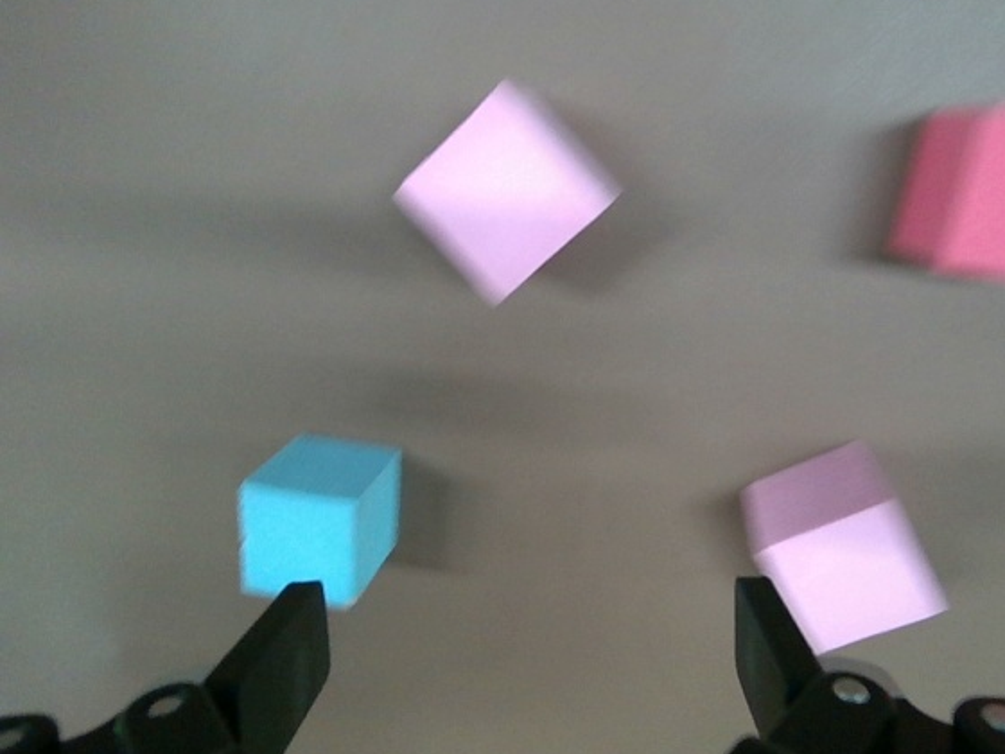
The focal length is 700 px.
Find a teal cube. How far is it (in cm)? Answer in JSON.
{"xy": [320, 503], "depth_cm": 32.5}
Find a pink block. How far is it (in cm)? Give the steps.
Position in the image: (508, 189)
Edges: (453, 135), (557, 248)
Apparent span = sqrt((557 - 453)**2 + (248 - 135)**2) = 154 px
True span ~ 5.9 cm
Depth = focal length * true span / apparent span = 700 * 5.9 / 154 = 26.8 cm
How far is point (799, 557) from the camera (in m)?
0.301
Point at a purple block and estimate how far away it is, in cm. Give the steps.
Position in the image: (835, 546)
Edges: (796, 464), (876, 633)
Apparent span = sqrt((876 - 796)**2 + (633 - 464)**2) = 187 px
True span ~ 8.2 cm
Depth = focal length * true span / apparent span = 700 * 8.2 / 187 = 30.7 cm
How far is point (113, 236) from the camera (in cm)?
36.7
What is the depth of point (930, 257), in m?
0.272
